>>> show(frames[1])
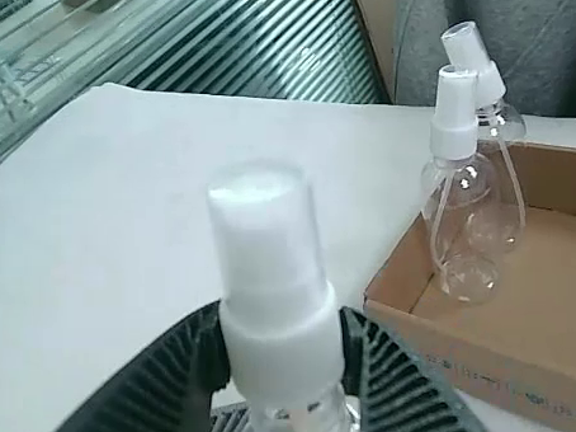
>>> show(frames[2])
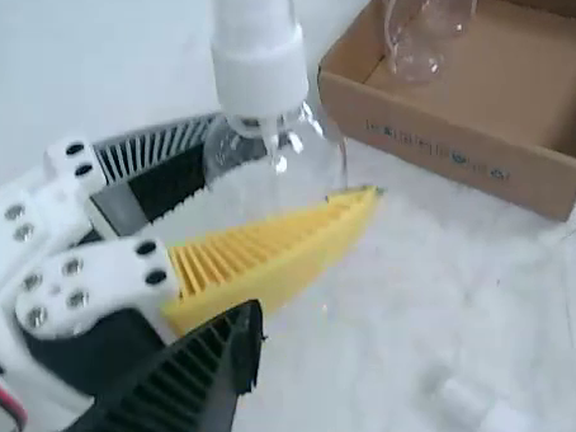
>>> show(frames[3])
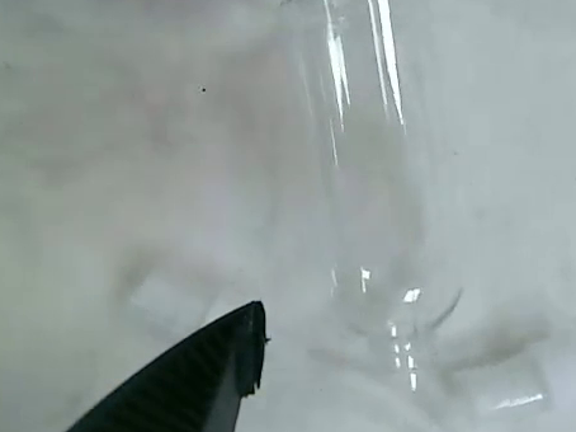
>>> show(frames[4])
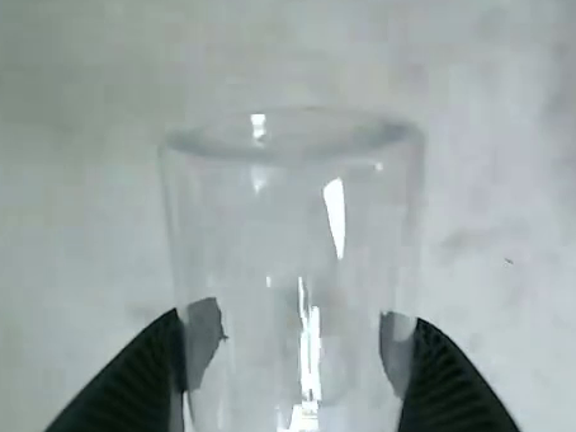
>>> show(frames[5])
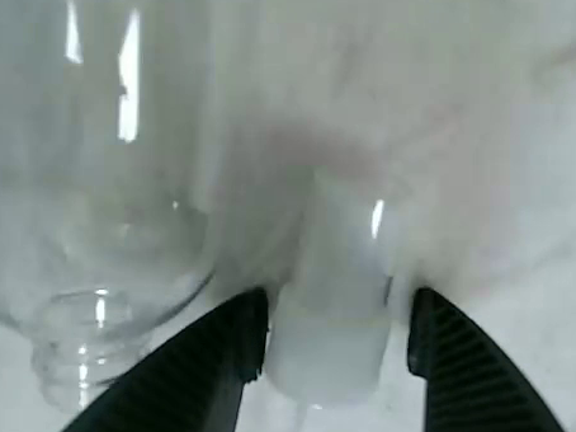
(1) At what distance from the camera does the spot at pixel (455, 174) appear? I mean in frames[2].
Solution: 0.327 meters
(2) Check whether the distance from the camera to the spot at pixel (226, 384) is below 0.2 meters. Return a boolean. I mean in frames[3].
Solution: True
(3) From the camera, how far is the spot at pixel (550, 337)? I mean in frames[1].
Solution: 0.312 meters
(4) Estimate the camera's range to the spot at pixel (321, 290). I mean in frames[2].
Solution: 0.318 meters
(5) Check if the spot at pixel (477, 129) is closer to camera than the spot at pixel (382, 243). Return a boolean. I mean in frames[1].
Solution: True
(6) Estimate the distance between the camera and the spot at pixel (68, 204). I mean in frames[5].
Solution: 0.118 meters
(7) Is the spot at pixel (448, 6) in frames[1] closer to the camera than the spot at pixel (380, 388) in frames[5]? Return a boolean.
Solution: False
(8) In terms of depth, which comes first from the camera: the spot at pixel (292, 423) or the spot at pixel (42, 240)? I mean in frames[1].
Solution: The spot at pixel (292, 423)
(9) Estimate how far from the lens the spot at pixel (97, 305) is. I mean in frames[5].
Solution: 0.126 meters
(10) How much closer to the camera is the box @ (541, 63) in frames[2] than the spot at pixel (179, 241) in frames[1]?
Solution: 0.123 meters
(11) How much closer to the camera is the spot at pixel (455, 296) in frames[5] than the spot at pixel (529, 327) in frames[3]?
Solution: 0.064 meters
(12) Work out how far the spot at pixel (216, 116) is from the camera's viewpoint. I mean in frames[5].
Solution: 0.112 meters
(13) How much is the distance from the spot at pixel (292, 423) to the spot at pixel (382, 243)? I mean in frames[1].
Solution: 0.289 meters
